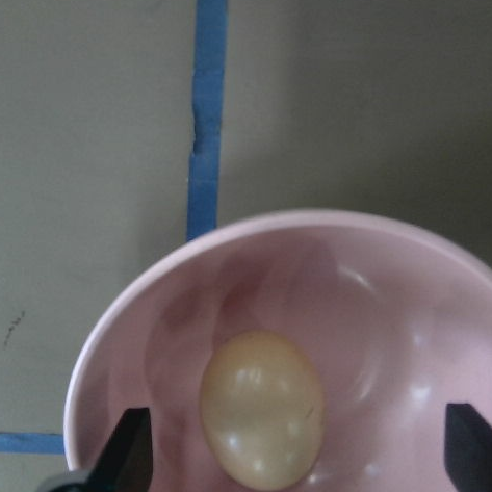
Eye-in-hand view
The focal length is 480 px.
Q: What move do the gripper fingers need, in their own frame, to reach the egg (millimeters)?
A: Travel 11 millimeters left, 10 millimeters up and 3 millimeters back.
